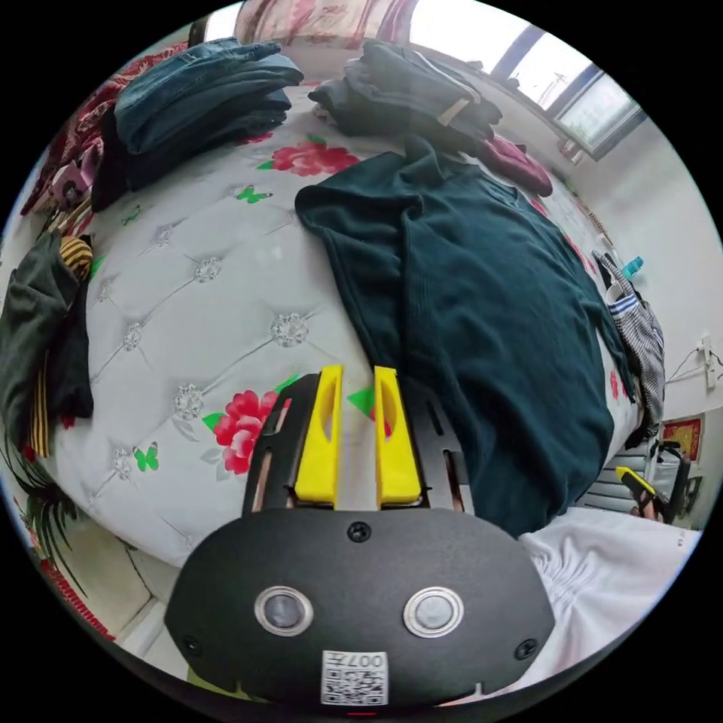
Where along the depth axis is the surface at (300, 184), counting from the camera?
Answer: 21.7 centimeters
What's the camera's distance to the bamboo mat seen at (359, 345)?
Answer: I don't see a bamboo mat.
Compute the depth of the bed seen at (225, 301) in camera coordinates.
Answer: 17.1 centimeters
